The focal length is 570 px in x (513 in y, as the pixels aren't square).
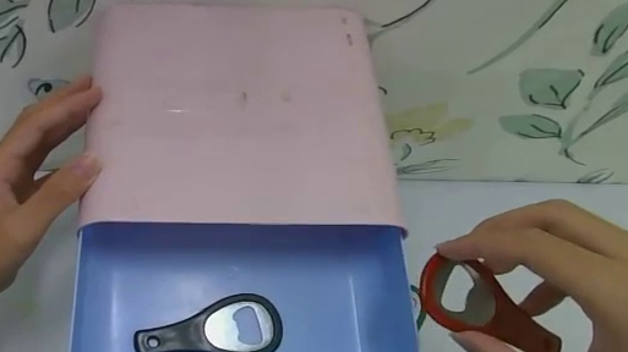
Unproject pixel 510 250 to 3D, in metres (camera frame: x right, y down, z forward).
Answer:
(0.086, 0.038, 0.284)

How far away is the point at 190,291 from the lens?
1.162 ft

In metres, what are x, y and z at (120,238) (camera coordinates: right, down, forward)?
(-0.122, 0.044, 0.349)

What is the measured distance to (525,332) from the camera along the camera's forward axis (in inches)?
12.99

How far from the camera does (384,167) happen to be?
1.243ft

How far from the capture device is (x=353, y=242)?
15.35 inches

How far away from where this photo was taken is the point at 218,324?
354 mm

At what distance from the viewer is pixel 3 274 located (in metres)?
0.303

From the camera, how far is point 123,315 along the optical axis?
0.333 meters

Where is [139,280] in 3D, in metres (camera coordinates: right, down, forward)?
(-0.108, 0.073, 0.344)

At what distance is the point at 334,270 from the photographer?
385 mm

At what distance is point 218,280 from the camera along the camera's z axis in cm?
36.3
